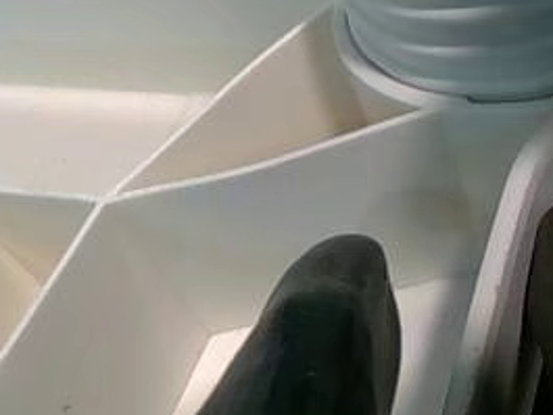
How much greater is the camera distance to the surface at column 481, row 32 than to the surface at column 266, row 349?
1: 0.03 m 2: 0.05 m
1
Report the depth value at the surface at column 199, row 295.
1: 0.09 m 2: 0.14 m 3: 0.22 m
2
I need to know if the surface at column 88, row 255 is closer than 0.2 m to the camera.
1: No 2: Yes
2
For this image, determine the depth of the surface at column 115, row 311.
1: 0.08 m 2: 0.14 m
2
